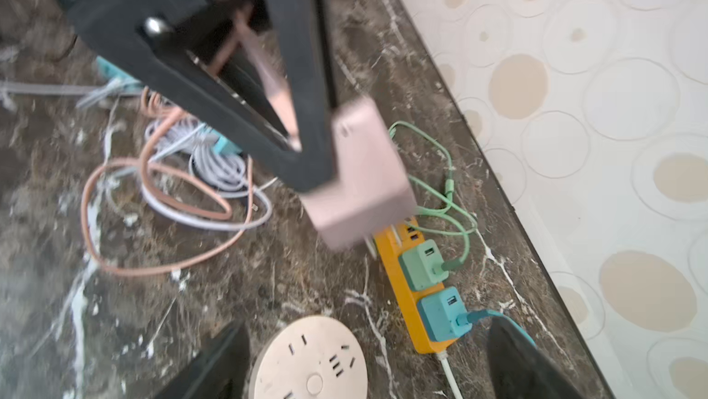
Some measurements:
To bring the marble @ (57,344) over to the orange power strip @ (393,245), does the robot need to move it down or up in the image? Up
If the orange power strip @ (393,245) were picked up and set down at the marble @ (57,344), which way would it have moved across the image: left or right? Left
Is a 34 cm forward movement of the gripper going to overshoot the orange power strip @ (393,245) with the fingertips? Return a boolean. True
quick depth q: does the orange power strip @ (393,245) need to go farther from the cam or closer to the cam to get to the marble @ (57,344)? Closer
